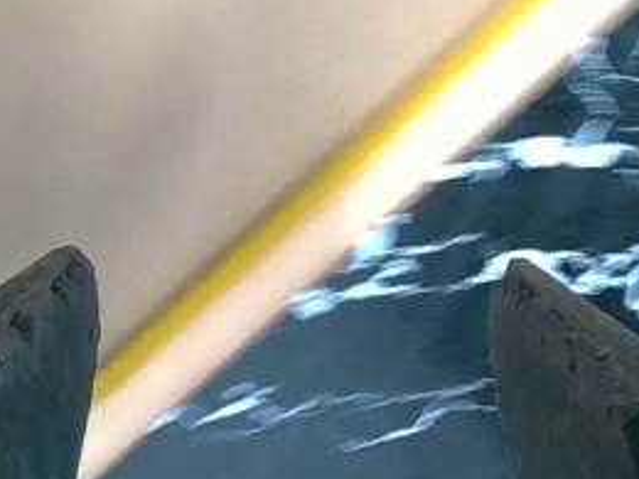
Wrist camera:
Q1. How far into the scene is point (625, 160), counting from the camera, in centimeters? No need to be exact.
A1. Roughly 27 centimeters.

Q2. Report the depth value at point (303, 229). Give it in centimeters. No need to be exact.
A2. About 23 centimeters from the camera.

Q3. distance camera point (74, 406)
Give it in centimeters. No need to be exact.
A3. Roughly 14 centimeters.

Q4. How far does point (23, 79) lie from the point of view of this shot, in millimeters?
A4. It's about 190 millimeters away.

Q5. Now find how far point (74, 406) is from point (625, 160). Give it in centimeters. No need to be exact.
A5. Approximately 18 centimeters.

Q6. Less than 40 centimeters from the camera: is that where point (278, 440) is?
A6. Yes

